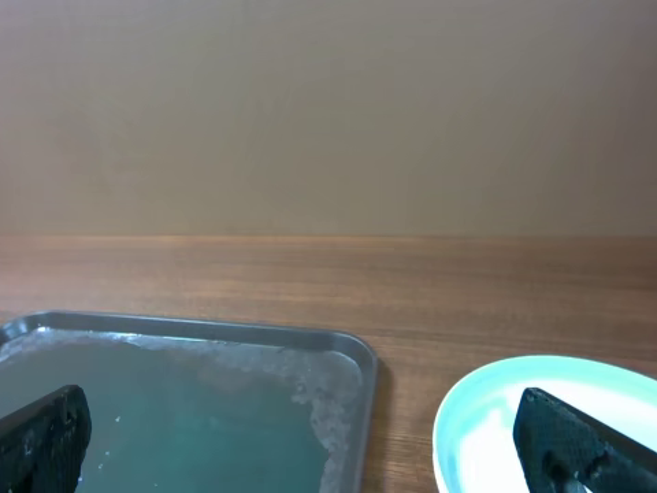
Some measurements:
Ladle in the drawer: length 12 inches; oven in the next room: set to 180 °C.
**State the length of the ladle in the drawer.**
12 inches

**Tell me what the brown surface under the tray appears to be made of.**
Wood or wood-look laminate

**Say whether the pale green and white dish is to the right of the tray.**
Yes, the dish is to the right of the tray.

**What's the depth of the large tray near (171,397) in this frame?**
The image puts the large tray near (171,397) at a depth of 361 mm.

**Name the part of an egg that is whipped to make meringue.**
The egg white

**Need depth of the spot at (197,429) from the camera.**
The spot at (197,429) appears at a camera distance of 329 mm.

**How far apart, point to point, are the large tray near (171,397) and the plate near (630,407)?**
A straight line from the large tray near (171,397) to the plate near (630,407) would be 340 mm long.

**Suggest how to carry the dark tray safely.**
Keep it level, gripping the rim

